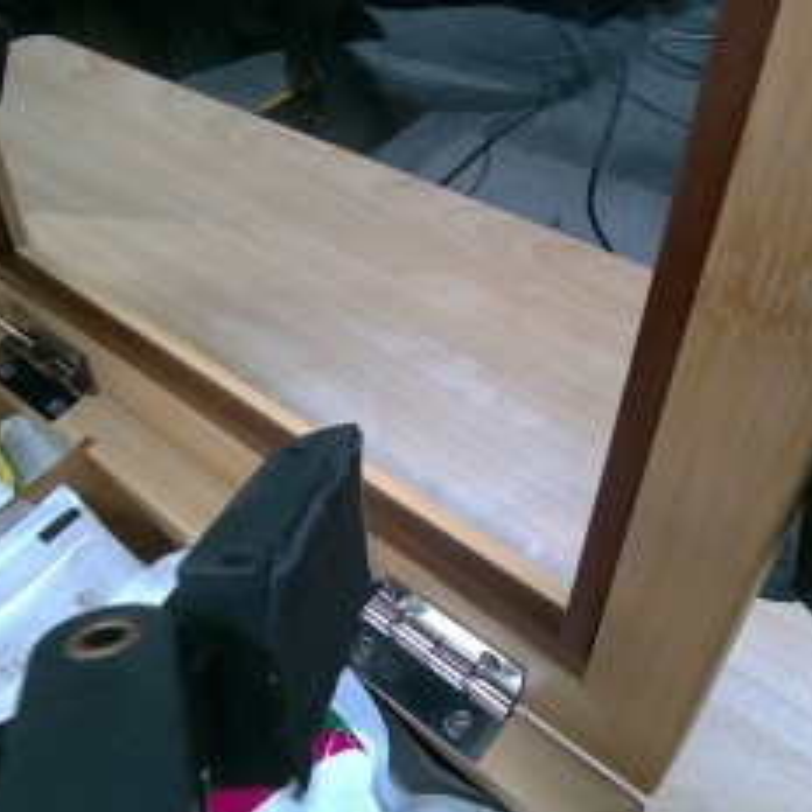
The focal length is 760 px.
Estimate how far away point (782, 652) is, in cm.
21.4
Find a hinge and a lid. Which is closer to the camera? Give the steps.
Hinge: at (421, 656), depth: about 14.5 cm
Lid: at (593, 397), depth: about 27.6 cm
Compare the depths: 14.5 < 27.6
Answer: hinge
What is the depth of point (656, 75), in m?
1.63
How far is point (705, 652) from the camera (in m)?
0.11
